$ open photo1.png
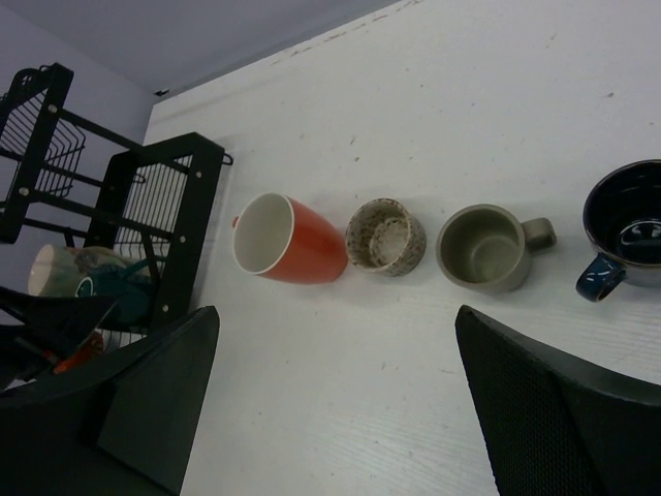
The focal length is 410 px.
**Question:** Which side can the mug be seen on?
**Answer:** right

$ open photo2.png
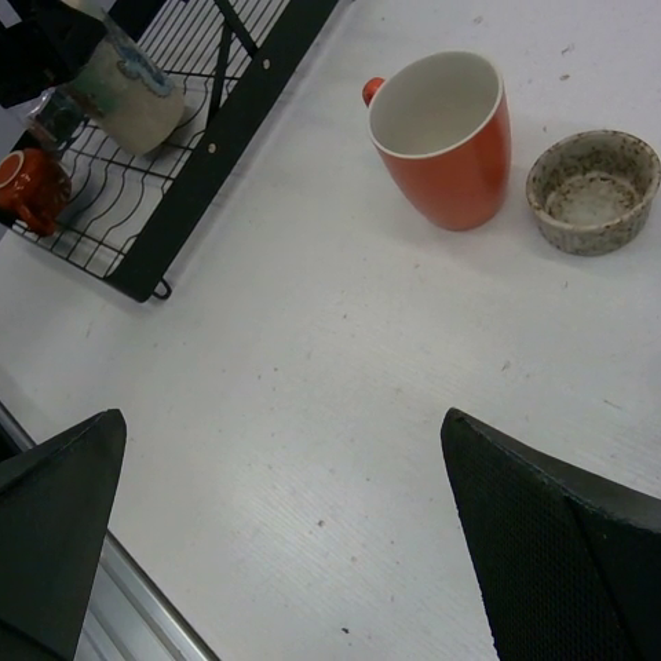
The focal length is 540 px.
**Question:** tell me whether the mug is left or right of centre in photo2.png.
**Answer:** left

